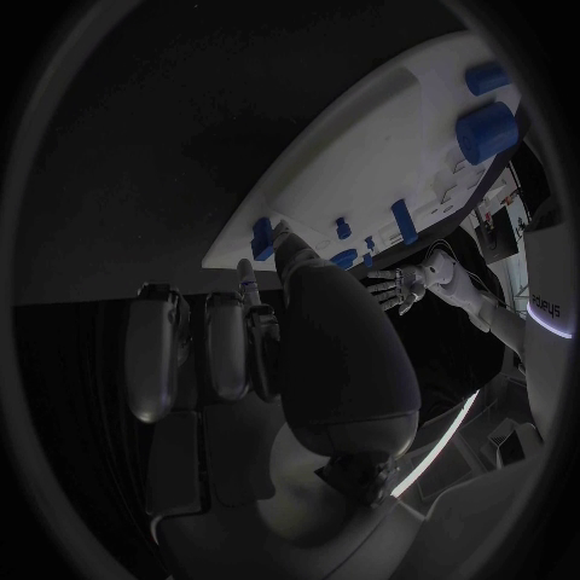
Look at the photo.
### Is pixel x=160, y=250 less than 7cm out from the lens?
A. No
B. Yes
A. No

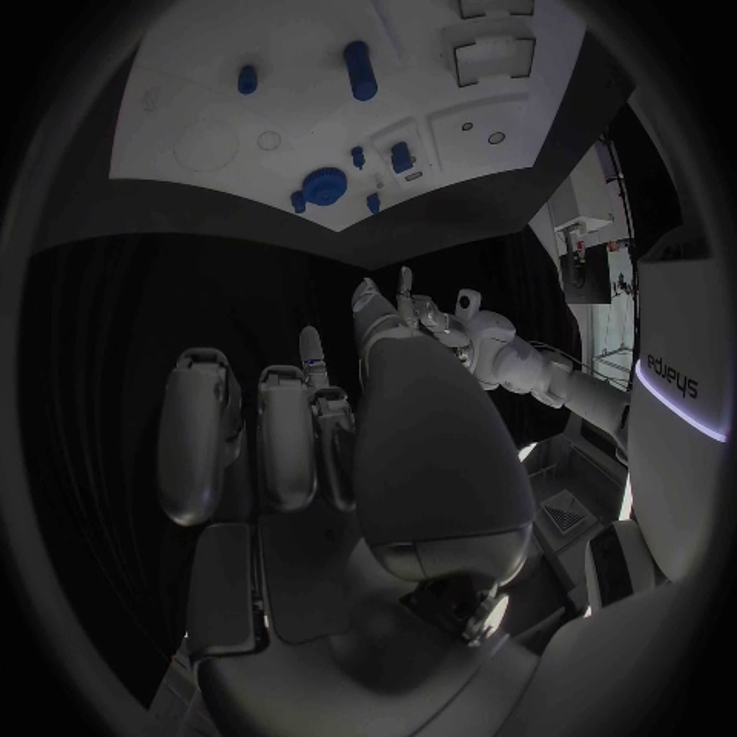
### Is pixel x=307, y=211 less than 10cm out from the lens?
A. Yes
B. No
B. No

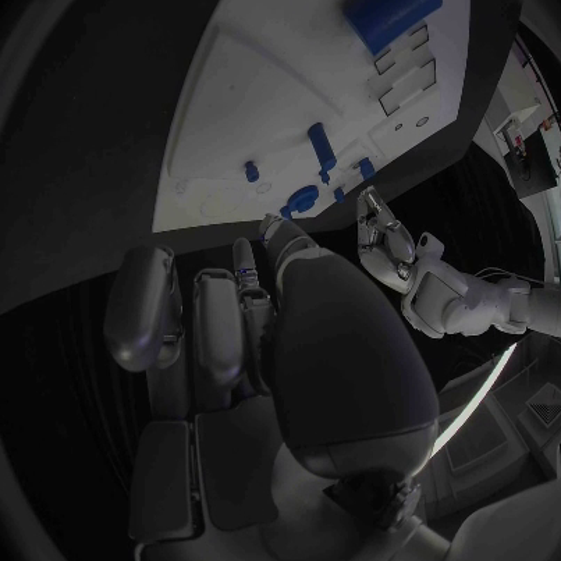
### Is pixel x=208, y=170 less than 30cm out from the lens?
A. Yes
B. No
A. Yes

